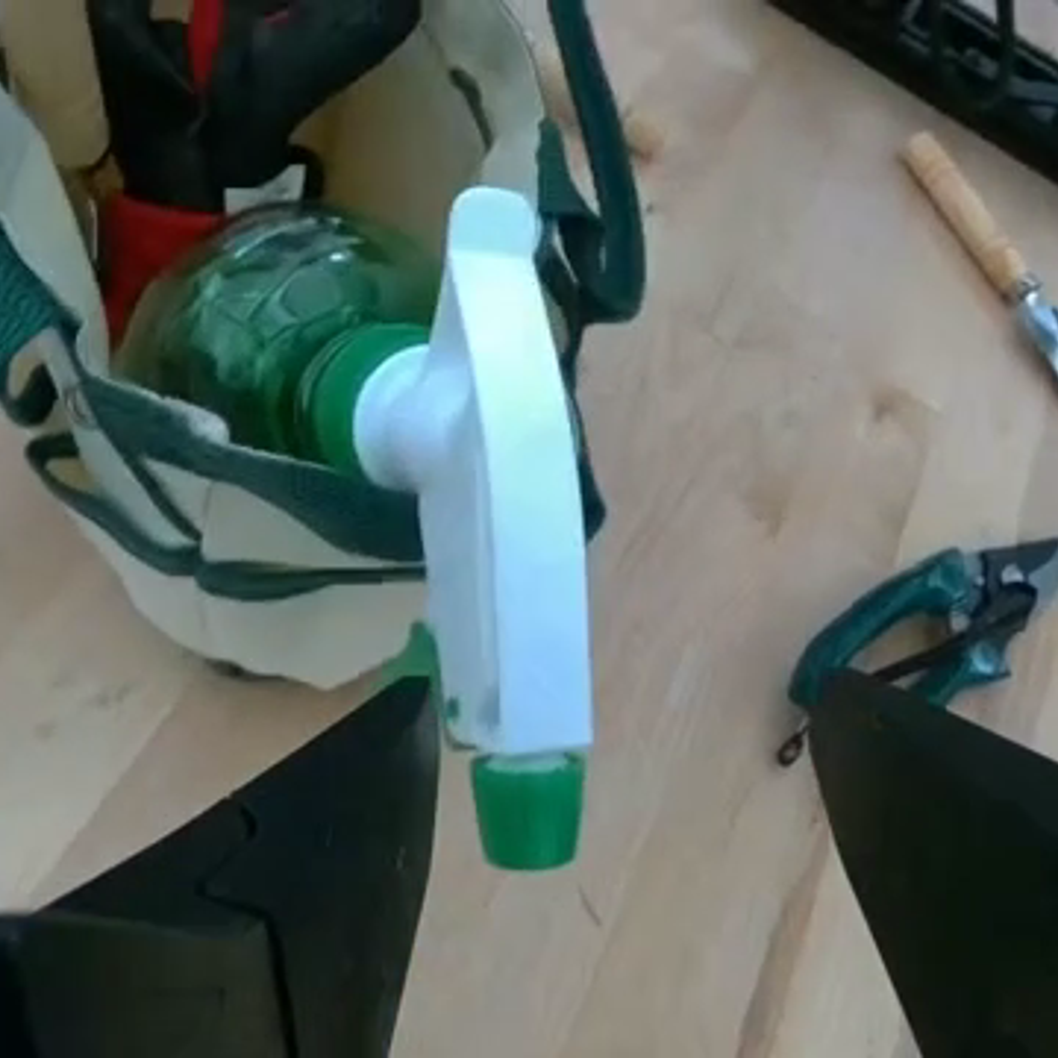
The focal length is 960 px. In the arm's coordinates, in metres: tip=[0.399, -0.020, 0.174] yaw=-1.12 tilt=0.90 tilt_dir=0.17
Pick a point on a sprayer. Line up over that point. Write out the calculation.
Sprayer: pixel (468, 559)
Spot straight below the gripper: (596, 722)
Error right in the picture ≈ -0.016 m
Error up in the picture ≈ 0.022 m
Picture right, in the arm's axes = (cos(yaw), sin(yaw)) = (cos(-1.12), sin(-1.12)) = (0.436, -0.900)
Picture up, in the arm's axes = (-sin(yaw), cos(yaw)) = (0.900, 0.436)
Move = error right × picture right + error up × picture up = -0.016 × (0.436, -0.900) + 0.022 × (0.900, 0.436) = (0.013, 0.024) m
Goal = tip + move = (0.399, -0.020) + (0.013, 0.024) = (0.412, 0.004) m
Distance to move = √(0.013² + 0.024²) = 0.027 m
Already lined up (within 0.02 m)? 0.027 ≥ 0.02, so no
